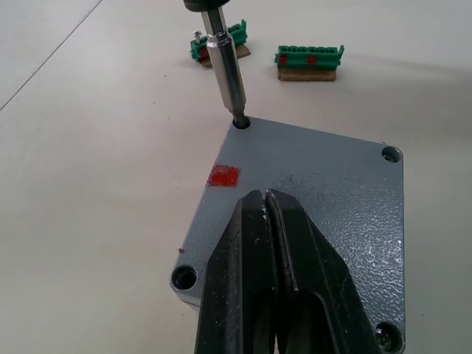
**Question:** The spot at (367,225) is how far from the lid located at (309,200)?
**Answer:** 0.8 inches.

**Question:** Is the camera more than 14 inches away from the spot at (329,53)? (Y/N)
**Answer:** N.

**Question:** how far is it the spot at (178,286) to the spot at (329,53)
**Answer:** 7.2 inches.

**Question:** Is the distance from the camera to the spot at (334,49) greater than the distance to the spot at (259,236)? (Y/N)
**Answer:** Y.

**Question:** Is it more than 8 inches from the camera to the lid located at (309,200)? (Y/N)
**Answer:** N.

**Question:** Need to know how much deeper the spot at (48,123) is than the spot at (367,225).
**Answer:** 3.7 inches.

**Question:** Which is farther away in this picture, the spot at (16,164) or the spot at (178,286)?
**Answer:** The spot at (16,164).

